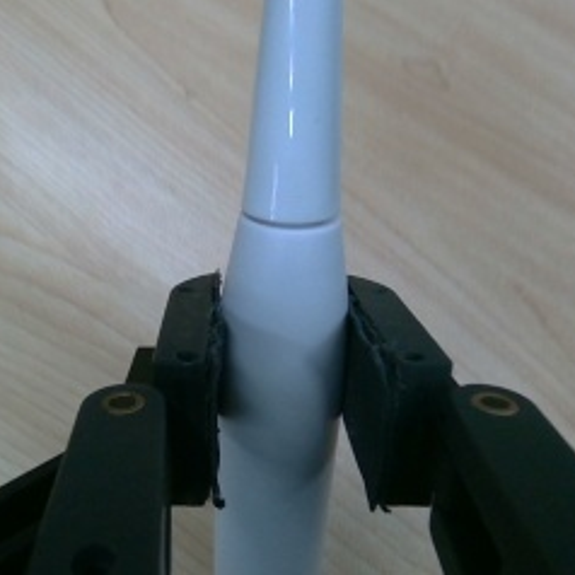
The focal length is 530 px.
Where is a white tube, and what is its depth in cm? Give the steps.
Location: (286, 288)
Opposite edges: (226, 283), (346, 287)
Apparent span = √((346 - 226)² + (287 - 283)²) = 120 px
Actual span ≈ 2.0 cm
Depth = focal length × actual span / apparent span = 530 × 2.0 / 120 = 8.8 cm
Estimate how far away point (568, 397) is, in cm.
19.4
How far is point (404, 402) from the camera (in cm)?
7.4
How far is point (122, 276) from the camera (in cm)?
20.4
